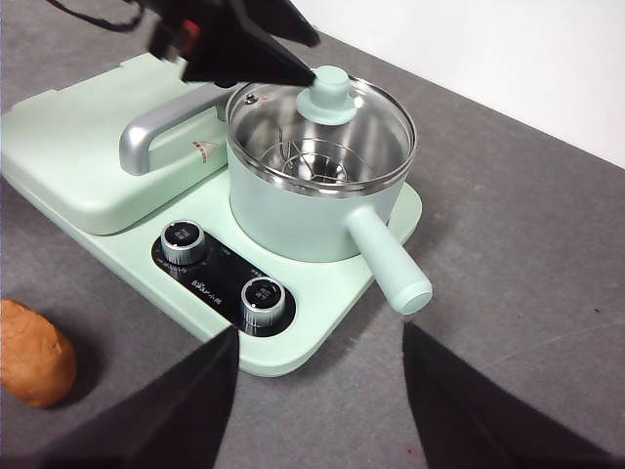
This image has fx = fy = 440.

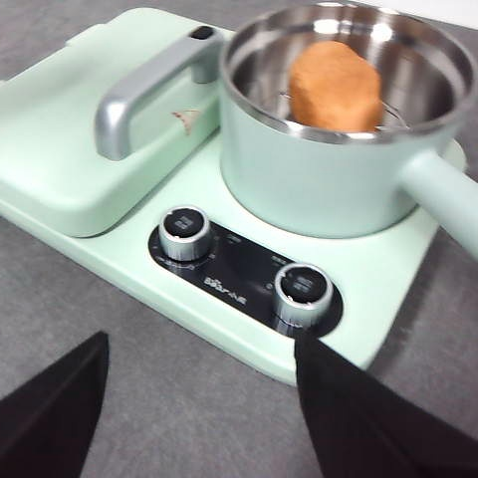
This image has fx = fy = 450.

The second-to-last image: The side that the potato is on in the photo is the left.
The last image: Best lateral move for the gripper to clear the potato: left.
